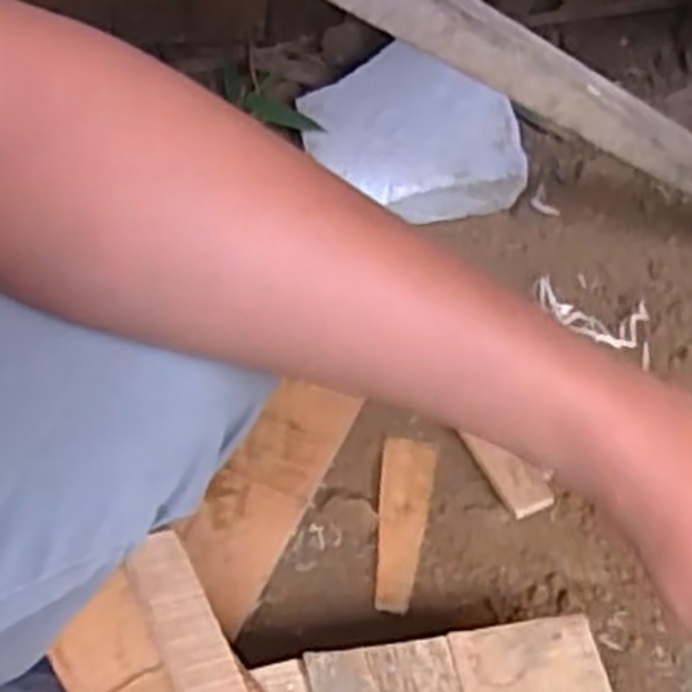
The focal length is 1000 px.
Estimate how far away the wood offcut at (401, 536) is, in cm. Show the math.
Edges: (411, 438), (390, 615)
Real size ≈ 14.3 cm
Size in pixels = √((411 - 390)² + (615 - 438)²) = 178 px
Depth = focal length × real size / size in pixels = 1000 × 14.3 / 178 = 80.3 cm
